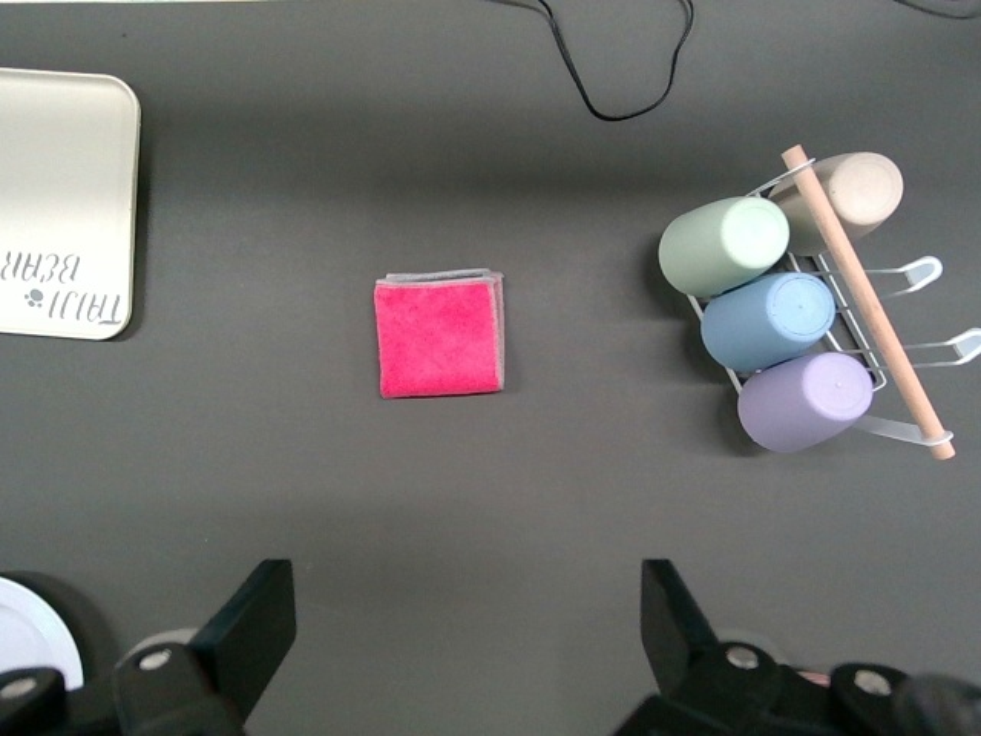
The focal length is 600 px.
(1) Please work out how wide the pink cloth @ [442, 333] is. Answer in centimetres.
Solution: 12.3 cm.
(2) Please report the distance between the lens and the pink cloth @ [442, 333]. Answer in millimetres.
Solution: 582 mm.
